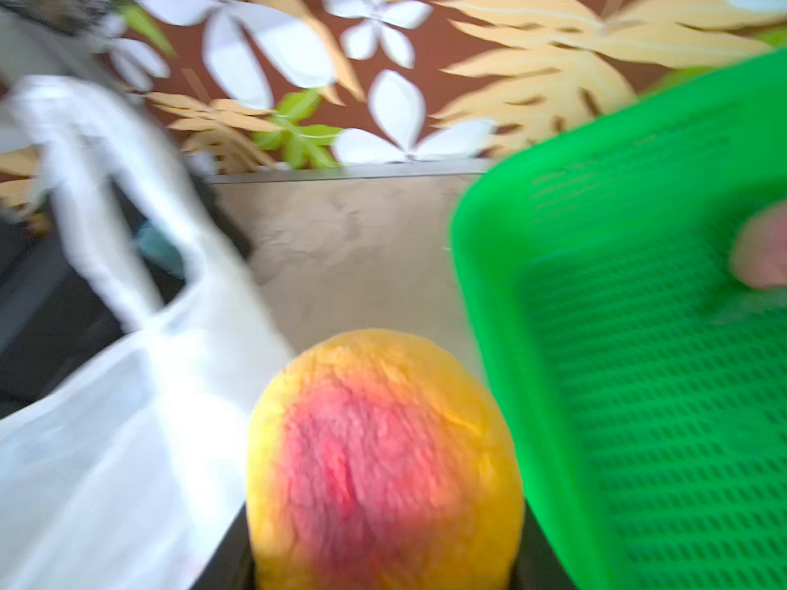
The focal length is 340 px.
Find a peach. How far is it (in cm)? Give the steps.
Pixel: (384, 462)
Opposite edges: (247, 462), (516, 462)
Apparent size = 516 - 247 = 269 px
Physical size: about 5.2 cm
Distance = focal length * physical size / apparent size = 340 * 5.2 / 269 = 6.6 cm
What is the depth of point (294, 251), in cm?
46.5
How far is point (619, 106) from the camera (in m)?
0.323
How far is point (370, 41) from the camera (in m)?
0.358
